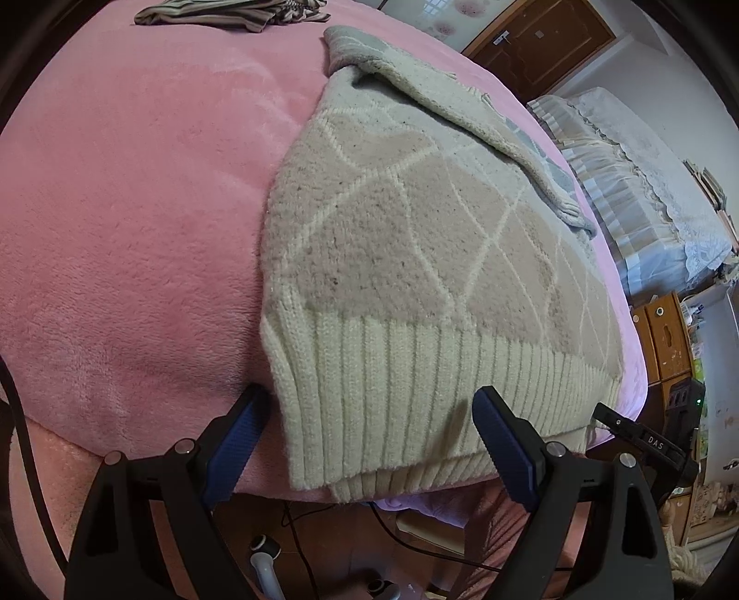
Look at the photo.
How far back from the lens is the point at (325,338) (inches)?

3.4 in.

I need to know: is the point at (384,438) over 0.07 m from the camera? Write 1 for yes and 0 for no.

1

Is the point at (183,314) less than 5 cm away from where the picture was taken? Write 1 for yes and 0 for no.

0

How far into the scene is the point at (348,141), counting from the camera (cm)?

13.1 cm.

